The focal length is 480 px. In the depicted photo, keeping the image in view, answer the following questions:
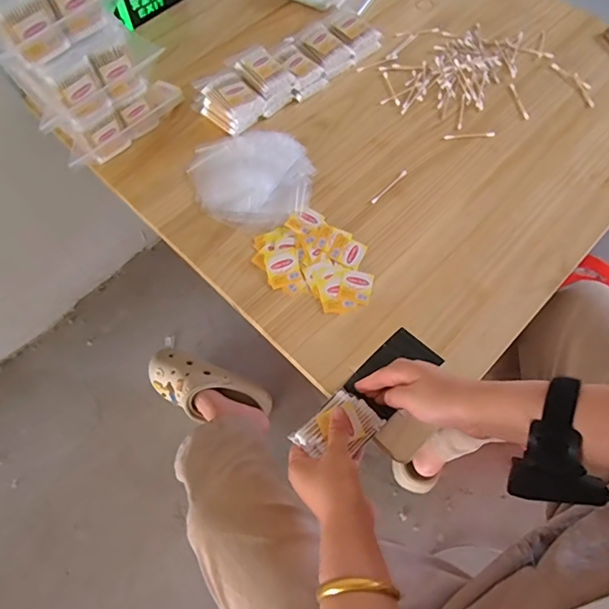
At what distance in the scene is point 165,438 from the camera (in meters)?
1.043

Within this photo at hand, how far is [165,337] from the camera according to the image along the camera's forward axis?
1.104m

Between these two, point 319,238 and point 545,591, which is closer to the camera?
point 545,591

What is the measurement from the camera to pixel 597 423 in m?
0.343

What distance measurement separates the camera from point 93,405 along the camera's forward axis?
3.468 ft

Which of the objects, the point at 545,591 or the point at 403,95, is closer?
the point at 545,591

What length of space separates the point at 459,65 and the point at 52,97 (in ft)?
1.883

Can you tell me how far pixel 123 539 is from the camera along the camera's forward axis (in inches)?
37.36

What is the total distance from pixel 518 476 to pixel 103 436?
89.4cm

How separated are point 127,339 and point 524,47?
96.9cm

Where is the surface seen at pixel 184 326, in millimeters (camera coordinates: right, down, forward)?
(-285, 52, 1137)

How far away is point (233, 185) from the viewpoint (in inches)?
25.63

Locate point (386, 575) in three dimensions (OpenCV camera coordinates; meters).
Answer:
(0.068, 0.224, 0.395)

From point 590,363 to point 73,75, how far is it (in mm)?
685

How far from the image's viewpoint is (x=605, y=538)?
0.380 meters

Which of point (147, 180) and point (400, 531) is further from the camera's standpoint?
point (400, 531)

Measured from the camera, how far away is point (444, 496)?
37.05 inches

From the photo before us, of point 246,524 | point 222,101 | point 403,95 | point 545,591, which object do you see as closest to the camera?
point 545,591

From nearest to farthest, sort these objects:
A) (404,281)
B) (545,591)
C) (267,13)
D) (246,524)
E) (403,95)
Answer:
(545,591)
(246,524)
(404,281)
(403,95)
(267,13)

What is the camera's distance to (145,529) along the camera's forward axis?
962mm

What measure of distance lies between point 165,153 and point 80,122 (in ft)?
0.403

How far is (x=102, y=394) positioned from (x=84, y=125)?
2.112ft

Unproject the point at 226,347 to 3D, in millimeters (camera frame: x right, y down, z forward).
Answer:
(-185, 101, 1137)
